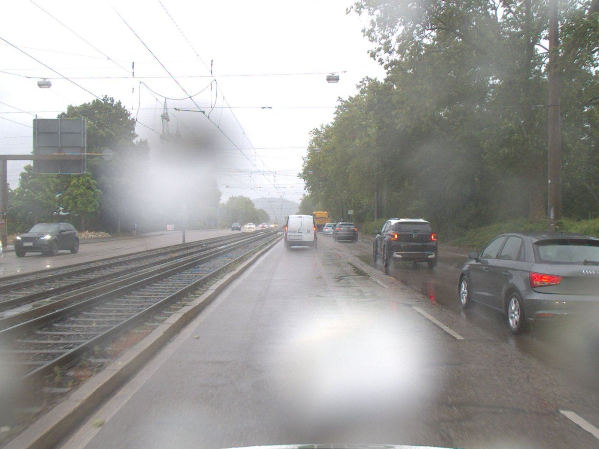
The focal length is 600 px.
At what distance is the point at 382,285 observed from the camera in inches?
551

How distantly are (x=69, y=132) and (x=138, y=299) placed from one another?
31472mm

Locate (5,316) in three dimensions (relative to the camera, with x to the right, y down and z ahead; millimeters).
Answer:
(-4836, 1447, 10089)

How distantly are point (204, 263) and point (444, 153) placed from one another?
20.3 m

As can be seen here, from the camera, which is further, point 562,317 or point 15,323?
point 15,323

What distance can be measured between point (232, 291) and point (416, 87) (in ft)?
50.9

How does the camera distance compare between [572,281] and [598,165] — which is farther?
[598,165]

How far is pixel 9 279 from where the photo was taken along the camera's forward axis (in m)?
17.4

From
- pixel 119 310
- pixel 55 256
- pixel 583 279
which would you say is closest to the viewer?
pixel 583 279

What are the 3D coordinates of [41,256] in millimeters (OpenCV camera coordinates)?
(-12425, 1468, 29441)

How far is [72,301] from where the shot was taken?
12.7 m

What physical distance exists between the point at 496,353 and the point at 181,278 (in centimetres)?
1252

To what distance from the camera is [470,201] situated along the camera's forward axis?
33.2 metres

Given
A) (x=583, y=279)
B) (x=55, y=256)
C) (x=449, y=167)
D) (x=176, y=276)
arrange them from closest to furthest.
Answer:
(x=583, y=279) → (x=176, y=276) → (x=55, y=256) → (x=449, y=167)

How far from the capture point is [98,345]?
7852mm

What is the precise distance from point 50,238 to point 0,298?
1845 cm

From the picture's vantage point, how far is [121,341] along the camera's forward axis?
7.48m

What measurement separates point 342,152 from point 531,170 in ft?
164

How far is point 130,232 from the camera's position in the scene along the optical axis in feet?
254

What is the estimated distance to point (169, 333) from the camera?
757cm

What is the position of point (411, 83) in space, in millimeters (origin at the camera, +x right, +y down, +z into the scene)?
(4691, -5600, 25045)

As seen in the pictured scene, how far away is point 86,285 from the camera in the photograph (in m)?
16.2

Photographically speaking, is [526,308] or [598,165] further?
[598,165]
